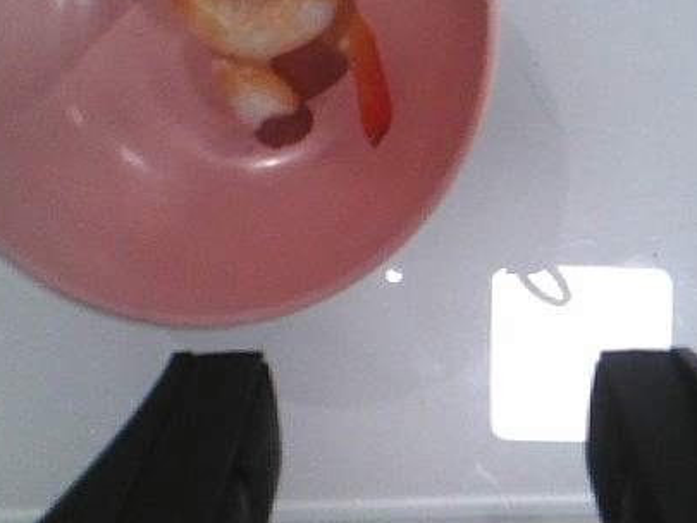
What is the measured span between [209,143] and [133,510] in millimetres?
172

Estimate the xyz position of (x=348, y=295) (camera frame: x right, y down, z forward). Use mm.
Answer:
(0, 10, 261)

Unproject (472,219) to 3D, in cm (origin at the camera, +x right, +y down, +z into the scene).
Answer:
(3.7, -1.3, 25.3)

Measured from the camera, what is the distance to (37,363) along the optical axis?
27.3 centimetres

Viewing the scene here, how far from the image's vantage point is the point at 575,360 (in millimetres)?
257

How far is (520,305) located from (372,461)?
0.066 m

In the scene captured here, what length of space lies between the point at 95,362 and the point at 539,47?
0.542 feet

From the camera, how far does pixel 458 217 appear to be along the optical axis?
254 millimetres

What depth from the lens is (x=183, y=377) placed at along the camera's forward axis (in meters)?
0.107

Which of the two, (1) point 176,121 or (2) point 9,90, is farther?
(1) point 176,121

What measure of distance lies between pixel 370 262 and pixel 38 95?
0.102 m

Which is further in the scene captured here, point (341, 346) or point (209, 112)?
point (341, 346)

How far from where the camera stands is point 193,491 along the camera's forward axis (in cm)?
8.6

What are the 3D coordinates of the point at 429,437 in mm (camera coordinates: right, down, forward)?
(25, 54, 265)

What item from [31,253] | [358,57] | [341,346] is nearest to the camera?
[31,253]

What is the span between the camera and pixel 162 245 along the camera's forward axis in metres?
0.224

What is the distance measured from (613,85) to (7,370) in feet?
0.666

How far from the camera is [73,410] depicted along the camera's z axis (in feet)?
0.901

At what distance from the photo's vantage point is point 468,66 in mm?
193

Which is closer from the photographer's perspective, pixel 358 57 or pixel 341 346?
pixel 358 57

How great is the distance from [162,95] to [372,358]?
100 millimetres

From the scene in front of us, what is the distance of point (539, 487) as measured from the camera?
264 mm

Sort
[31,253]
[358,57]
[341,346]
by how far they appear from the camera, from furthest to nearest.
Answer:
1. [341,346]
2. [358,57]
3. [31,253]
